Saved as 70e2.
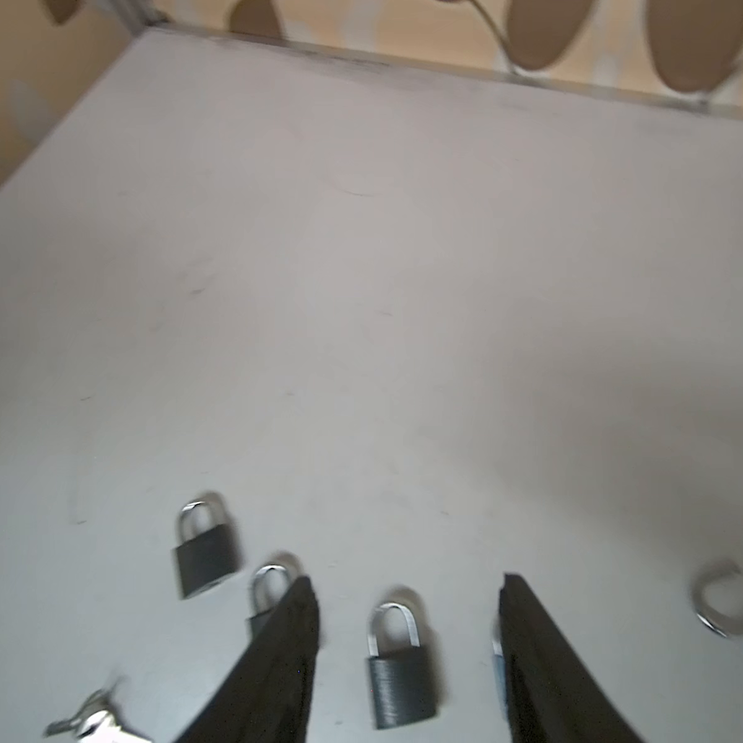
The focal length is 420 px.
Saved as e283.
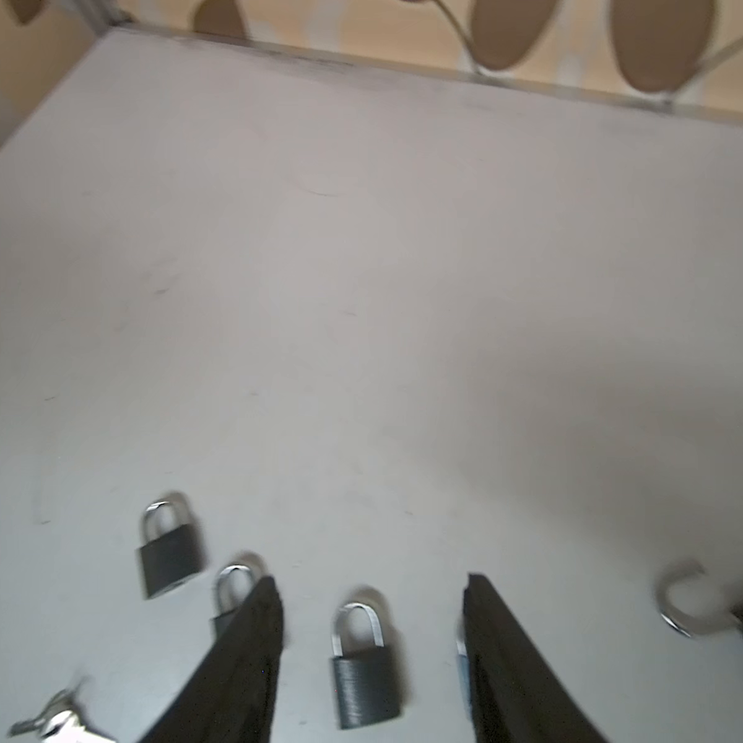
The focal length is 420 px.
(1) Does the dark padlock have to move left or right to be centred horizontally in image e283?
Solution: Right.
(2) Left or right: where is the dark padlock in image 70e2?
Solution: Left.
